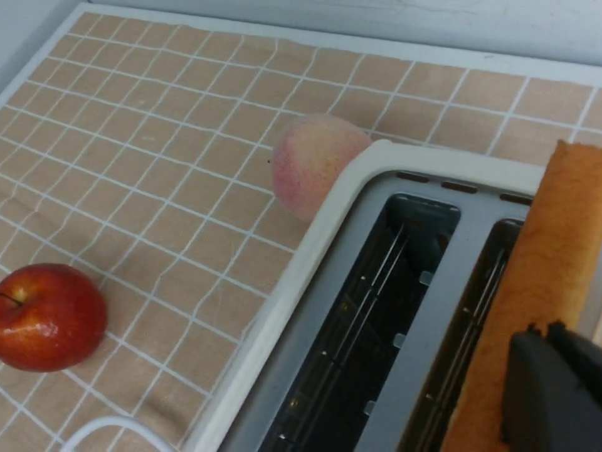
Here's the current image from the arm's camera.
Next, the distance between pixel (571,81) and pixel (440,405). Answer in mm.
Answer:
316 mm.
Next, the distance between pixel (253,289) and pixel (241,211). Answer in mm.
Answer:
79 mm.
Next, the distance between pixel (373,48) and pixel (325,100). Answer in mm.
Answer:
65 mm.
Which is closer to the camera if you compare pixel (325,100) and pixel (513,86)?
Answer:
Pixel (513,86).
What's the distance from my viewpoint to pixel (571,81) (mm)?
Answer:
402 mm.
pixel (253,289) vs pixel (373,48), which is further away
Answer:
Pixel (373,48).
